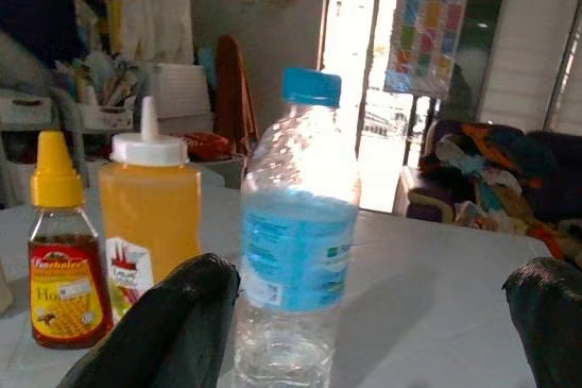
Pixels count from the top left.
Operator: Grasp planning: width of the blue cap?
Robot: 17 mm
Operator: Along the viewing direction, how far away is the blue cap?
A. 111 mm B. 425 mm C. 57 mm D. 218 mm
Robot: D
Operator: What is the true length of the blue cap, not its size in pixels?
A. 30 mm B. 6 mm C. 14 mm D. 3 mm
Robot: A
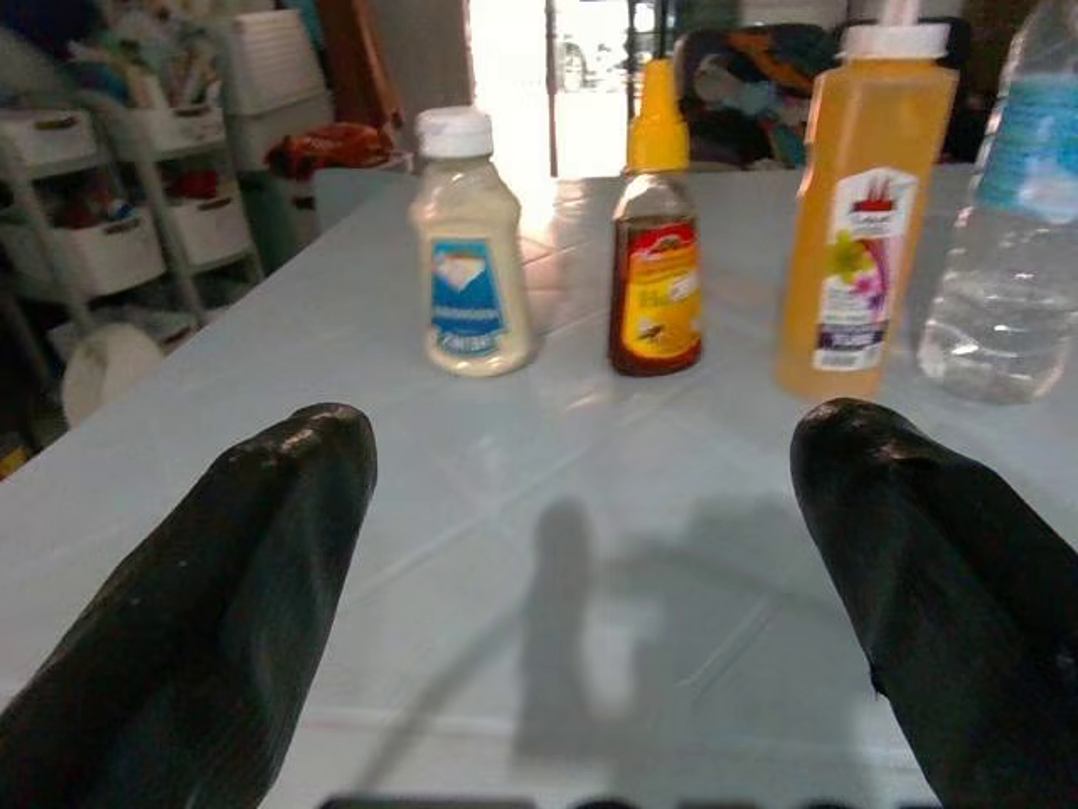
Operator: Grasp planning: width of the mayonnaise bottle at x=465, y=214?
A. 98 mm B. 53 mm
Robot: B
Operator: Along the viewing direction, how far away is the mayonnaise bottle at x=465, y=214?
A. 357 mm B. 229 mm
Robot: A
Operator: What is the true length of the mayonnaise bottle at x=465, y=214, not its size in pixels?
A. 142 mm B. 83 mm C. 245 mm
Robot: A
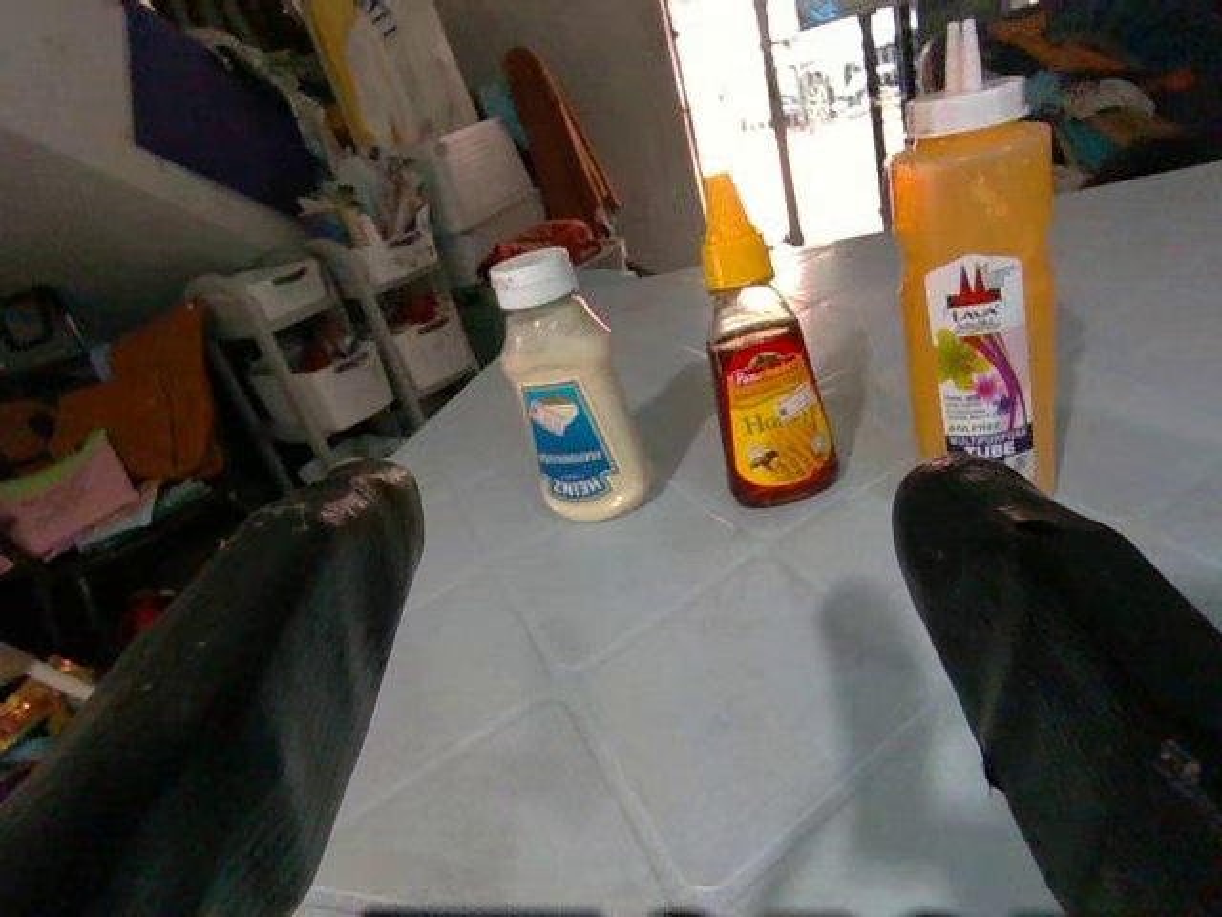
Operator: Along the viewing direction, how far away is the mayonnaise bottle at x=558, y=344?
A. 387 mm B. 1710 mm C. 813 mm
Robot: A
